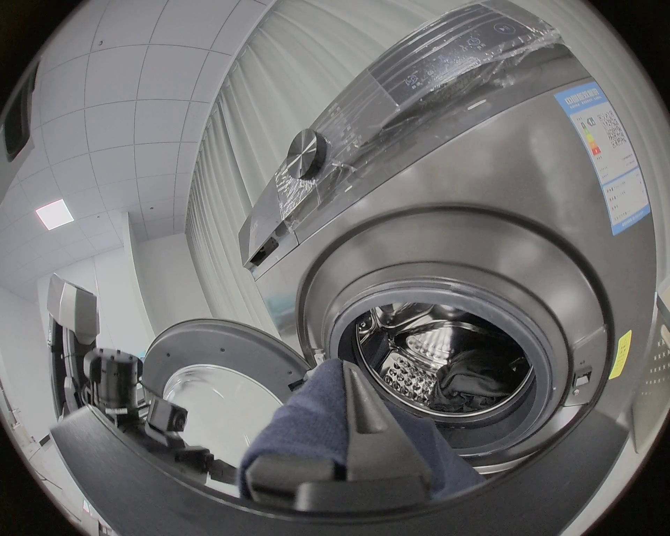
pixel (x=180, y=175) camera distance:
201 cm.
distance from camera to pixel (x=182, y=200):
248 cm.
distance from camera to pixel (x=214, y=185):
165 cm.
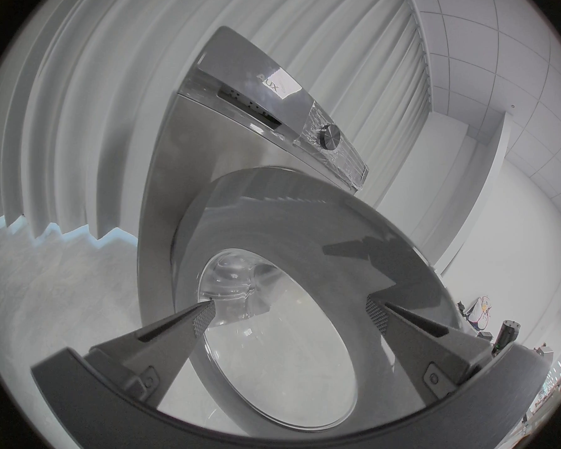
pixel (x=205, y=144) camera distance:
22 cm.
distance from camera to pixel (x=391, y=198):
225 cm.
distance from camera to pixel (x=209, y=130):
21 cm.
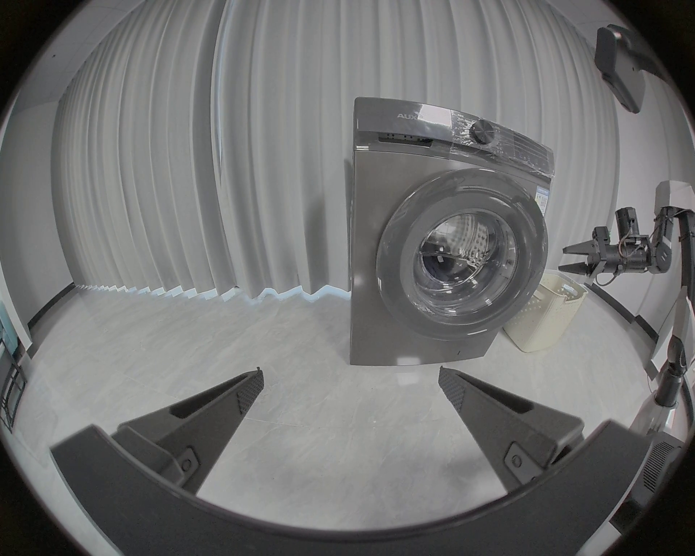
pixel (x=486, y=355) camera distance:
70 cm.
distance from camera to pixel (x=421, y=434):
45 cm.
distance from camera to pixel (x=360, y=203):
41 cm.
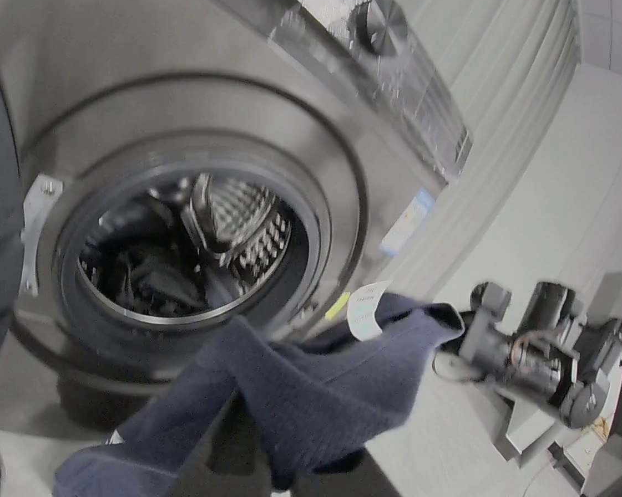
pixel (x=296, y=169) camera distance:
29 cm.
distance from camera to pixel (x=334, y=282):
45 cm.
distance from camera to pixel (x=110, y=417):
38 cm.
